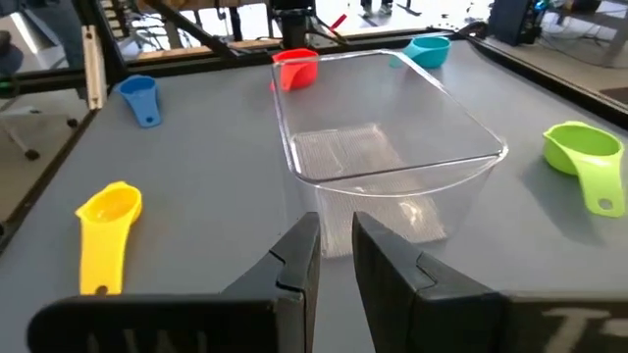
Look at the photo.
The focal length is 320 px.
Tell me the distance between the basket at (383,147) and the spot at pixel (99,215). (in centimeters) No need to be exact. Use a full sentence.

The real-world distance between the basket at (383,147) and the spot at pixel (99,215) is approximately 33 centimeters.

what is distance between the spot at pixel (552,24) and the spot at pixel (127,238)
(in centimeters) No need to be exact. Use a full sentence.

The spot at pixel (552,24) and the spot at pixel (127,238) sit about 437 centimeters from each other.

Estimate the camera's range to the basket at (383,147). (in centimeters) No need to be exact. Use a full sentence.

The depth of the basket at (383,147) is 41 centimeters.

